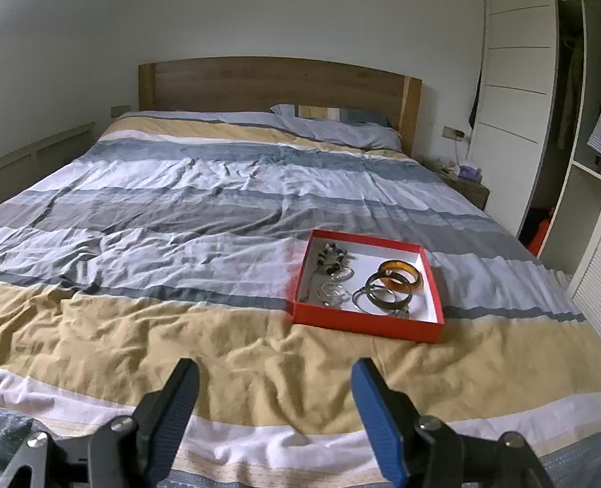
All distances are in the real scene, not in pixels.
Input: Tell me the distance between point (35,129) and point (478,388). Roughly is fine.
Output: 220 cm
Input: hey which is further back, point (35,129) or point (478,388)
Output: point (35,129)
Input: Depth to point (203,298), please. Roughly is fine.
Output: 41 cm
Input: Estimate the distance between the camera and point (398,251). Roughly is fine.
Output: 55 cm
